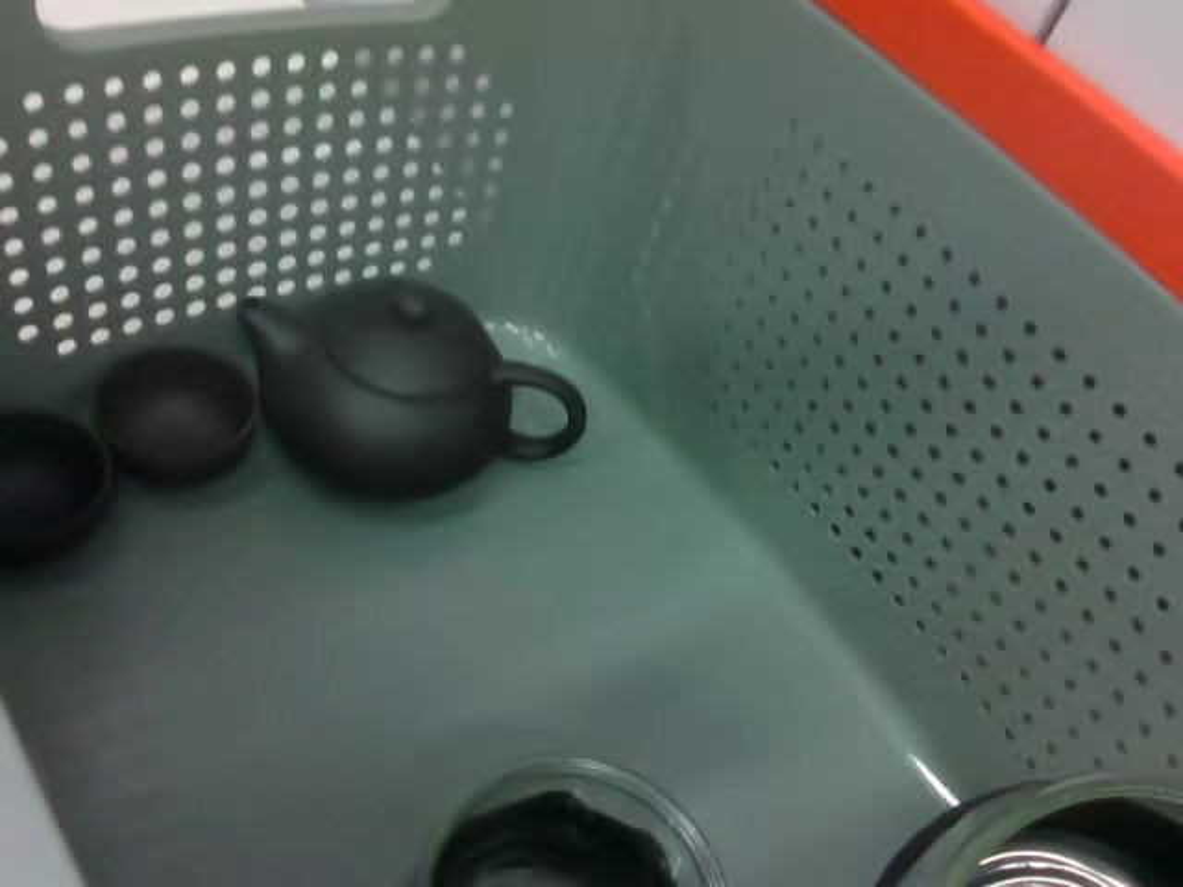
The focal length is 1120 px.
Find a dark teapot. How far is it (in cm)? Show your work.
Pixel: (389, 387)
Edges: (264, 409), (534, 367)
Size in the image = √((534 - 264)² + (409 - 367)²) = 273 px
Physical size ≈ 8.8 cm
Depth = focal length × physical size / size in the image = 1120 × 8.8 / 273 = 36.1 cm
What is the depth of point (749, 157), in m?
0.35
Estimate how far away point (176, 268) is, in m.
0.34
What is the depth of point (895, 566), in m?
0.36
